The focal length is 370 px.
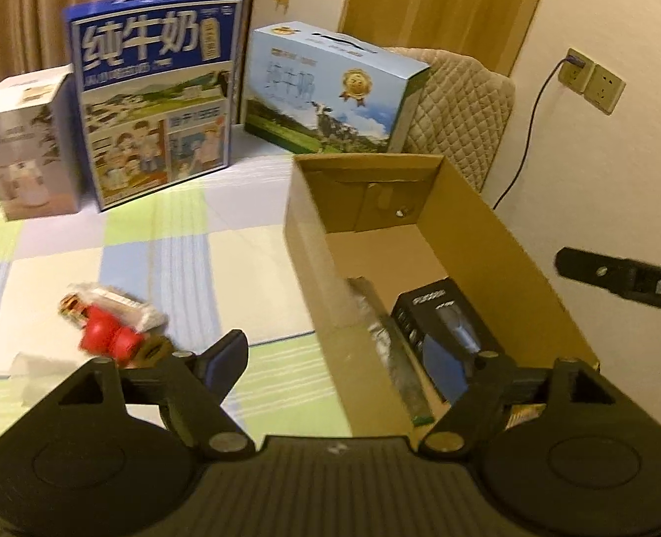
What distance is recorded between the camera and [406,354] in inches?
15.76

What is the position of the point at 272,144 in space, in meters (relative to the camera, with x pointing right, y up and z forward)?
(-0.106, 0.224, 0.638)

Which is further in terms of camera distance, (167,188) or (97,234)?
(167,188)

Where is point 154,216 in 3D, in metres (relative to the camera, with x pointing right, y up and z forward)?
(-0.246, 0.070, 0.472)

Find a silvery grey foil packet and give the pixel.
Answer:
[387,330]

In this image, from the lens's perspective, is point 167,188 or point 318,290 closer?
point 318,290

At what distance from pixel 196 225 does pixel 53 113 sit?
250mm

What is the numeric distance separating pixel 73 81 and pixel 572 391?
485mm

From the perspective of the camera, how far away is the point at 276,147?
2.084 feet

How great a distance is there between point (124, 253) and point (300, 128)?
0.349 m

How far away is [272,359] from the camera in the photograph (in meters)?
0.378

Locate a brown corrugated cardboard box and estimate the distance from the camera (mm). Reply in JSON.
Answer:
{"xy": [471, 241], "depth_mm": 447}

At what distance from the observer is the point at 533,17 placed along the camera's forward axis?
0.662 meters

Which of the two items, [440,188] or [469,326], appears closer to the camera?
[469,326]

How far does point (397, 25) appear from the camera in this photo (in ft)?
1.984

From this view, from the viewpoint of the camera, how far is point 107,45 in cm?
30.0

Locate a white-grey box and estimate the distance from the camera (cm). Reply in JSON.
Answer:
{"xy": [25, 147], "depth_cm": 33.1}

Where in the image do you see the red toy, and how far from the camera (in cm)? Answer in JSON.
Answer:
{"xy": [110, 335], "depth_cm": 31.5}

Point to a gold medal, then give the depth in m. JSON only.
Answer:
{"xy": [356, 84], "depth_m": 0.494}

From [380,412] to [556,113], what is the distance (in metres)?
0.822

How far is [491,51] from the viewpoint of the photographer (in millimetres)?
716

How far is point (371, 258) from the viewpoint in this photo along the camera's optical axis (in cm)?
49.9
